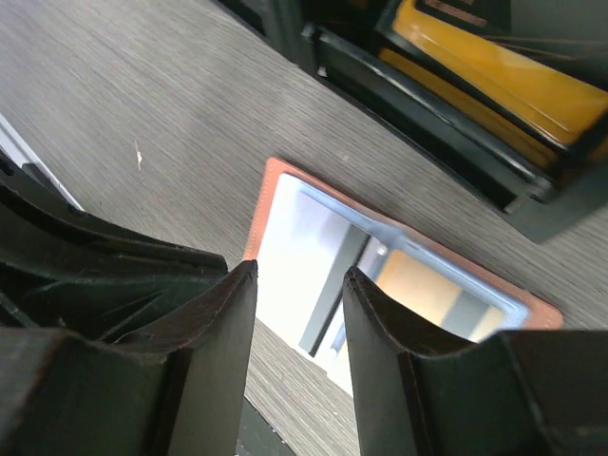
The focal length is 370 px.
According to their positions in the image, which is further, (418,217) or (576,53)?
(418,217)

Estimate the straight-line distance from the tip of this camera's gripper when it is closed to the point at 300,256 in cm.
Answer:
5.9

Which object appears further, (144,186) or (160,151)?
(144,186)

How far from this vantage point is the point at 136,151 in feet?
0.968

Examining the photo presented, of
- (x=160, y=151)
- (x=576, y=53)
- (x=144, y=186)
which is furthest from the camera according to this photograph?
(x=144, y=186)

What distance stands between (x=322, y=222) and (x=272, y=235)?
1.48 inches

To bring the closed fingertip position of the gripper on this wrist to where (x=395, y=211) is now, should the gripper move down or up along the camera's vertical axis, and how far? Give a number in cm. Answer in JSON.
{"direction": "up", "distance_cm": 2.6}

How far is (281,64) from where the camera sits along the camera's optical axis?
20.1 cm

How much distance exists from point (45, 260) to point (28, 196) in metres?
0.031

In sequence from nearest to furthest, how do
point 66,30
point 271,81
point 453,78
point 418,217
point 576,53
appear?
1. point 576,53
2. point 453,78
3. point 418,217
4. point 271,81
5. point 66,30

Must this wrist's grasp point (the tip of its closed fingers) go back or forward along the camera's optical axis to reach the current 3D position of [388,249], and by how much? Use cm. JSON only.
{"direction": "forward", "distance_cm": 3.0}

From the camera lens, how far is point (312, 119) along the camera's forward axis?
0.646 ft

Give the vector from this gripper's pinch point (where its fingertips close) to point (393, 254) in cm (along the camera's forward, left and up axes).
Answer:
(2.8, -4.5, 0.5)

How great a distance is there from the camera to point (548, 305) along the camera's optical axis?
0.149m

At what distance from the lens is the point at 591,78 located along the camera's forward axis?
0.122 metres

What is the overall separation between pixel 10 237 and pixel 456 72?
17.3 centimetres

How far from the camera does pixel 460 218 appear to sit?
0.164 metres

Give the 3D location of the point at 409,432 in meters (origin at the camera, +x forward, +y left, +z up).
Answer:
(0.064, -0.018, -0.036)

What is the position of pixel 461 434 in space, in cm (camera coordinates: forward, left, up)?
(4.7, -2.0, -2.6)

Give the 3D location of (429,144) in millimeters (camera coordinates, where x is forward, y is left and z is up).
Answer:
(131, -44, 29)

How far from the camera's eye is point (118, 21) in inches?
10.85

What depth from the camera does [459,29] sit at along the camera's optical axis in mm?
142

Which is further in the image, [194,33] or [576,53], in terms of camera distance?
[194,33]

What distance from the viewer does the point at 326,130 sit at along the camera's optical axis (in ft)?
0.635

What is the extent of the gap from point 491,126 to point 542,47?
4.0 centimetres

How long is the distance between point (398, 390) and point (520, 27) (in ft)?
0.439

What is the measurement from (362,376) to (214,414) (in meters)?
0.040
